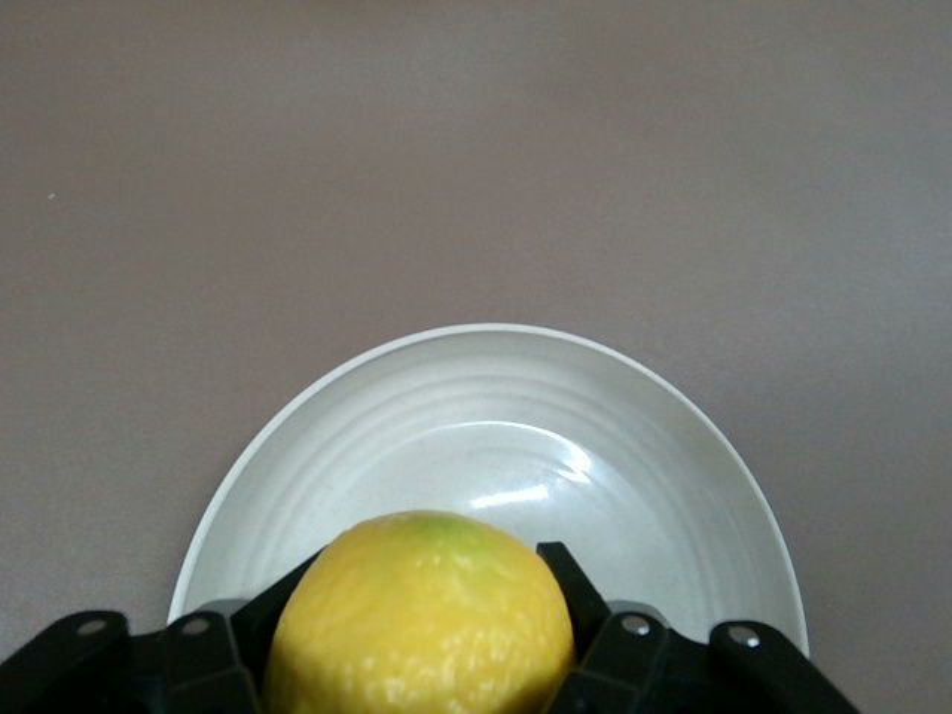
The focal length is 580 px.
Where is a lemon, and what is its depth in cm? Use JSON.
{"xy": [432, 613], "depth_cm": 9.7}
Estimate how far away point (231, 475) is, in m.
0.165
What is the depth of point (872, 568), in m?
0.231
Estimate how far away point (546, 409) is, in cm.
20.6
